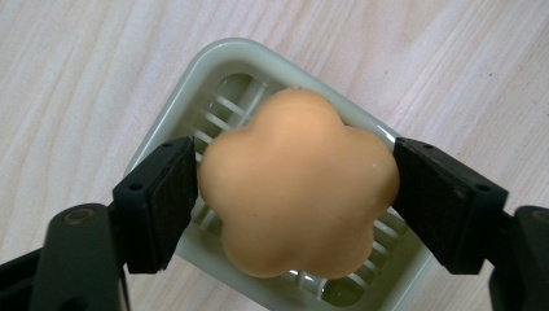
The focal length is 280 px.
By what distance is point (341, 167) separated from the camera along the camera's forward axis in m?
0.071

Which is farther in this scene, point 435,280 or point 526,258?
point 435,280

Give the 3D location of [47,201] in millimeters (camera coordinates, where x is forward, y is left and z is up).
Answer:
(138, 113, -23)

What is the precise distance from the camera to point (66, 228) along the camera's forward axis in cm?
6.1

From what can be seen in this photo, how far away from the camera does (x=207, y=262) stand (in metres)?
0.109

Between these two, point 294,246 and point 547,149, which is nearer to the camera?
point 294,246

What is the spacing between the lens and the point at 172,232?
7.6cm

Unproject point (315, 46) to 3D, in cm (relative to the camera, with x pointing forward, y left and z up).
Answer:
(13.5, -1.9, 5.3)

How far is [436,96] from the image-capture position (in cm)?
13.8

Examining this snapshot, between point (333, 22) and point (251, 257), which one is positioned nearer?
point (251, 257)

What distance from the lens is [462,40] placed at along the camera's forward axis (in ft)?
0.448

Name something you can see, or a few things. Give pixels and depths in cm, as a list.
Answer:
- soap dish [175,123]: 11.1 cm
- flower-shaped soap [294,195]: 7.1 cm

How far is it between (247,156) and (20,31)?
140 mm

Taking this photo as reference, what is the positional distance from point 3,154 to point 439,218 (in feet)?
0.613

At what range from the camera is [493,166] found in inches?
5.58

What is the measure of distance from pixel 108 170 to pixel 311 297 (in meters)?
0.113

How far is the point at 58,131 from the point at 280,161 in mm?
125

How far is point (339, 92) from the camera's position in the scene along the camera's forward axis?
0.449 ft
